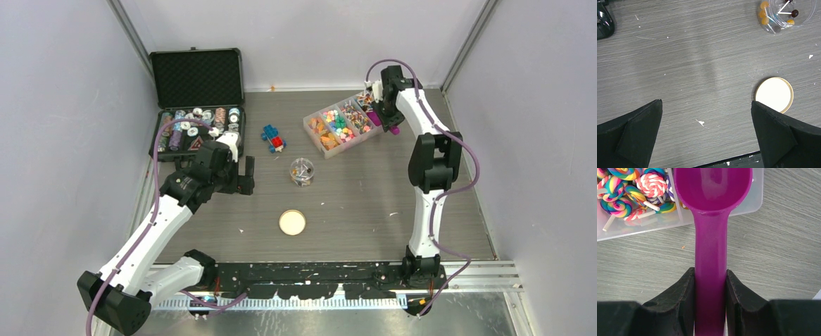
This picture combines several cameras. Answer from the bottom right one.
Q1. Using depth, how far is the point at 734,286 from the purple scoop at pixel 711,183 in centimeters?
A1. ~7.0 cm

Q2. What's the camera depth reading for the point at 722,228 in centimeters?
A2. ~11.2 cm

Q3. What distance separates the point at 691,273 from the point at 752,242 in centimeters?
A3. ~13.7 cm

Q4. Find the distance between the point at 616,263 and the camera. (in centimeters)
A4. ~21.4 cm

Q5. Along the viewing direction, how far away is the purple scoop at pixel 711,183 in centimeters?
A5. ~11.5 cm

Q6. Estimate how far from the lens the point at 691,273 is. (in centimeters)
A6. ~12.7 cm

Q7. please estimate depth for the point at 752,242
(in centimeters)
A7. ~23.8 cm

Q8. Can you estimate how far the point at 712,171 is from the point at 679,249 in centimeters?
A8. ~12.5 cm

